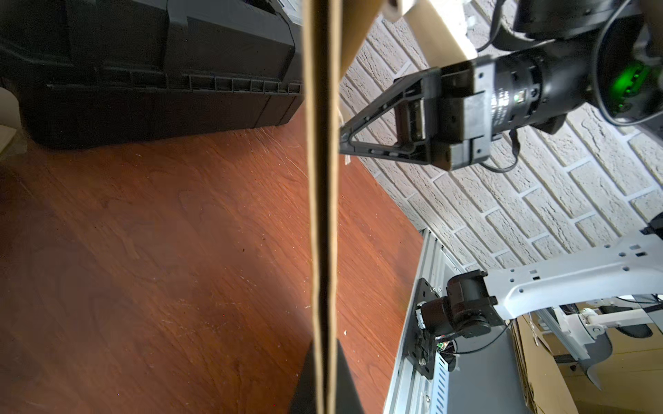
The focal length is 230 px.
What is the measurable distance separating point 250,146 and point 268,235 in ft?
0.548

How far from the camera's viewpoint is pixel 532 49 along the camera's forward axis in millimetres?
193

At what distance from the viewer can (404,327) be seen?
44.5cm

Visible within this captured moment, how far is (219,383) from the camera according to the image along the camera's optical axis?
0.235 m

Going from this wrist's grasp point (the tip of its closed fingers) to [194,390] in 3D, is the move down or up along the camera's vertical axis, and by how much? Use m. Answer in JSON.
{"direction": "down", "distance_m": 0.107}

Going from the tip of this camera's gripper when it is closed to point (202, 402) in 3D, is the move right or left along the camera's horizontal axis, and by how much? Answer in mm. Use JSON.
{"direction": "left", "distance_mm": 118}

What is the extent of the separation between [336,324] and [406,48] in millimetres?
592

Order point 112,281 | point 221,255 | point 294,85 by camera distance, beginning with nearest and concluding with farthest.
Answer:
point 112,281 < point 221,255 < point 294,85

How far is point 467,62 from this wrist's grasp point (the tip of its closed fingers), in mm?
207

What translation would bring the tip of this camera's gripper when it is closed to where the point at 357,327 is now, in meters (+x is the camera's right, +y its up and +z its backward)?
(0.051, -0.121, -0.280)

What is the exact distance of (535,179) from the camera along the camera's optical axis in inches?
21.61

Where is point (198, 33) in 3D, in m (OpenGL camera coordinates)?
(-0.130, 0.172, -0.237)

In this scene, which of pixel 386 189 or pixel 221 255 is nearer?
pixel 221 255

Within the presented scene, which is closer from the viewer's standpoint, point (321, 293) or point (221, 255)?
point (321, 293)

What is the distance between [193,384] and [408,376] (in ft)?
1.095

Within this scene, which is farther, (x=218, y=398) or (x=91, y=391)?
(x=218, y=398)

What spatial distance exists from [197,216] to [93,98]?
5.67 inches

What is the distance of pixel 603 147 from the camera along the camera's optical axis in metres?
0.478

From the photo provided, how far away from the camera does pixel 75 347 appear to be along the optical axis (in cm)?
19.1

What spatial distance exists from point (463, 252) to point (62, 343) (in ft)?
2.658

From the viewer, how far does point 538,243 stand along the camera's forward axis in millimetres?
600

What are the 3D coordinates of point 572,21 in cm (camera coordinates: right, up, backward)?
(18.2, 13.3, -17.2)

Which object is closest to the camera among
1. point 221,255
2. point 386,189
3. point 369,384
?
point 221,255

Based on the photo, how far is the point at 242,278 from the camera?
0.985ft

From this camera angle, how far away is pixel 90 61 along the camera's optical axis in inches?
7.55

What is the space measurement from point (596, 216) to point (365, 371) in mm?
623

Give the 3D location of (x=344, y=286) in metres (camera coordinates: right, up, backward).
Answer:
(0.031, -0.118, -0.400)
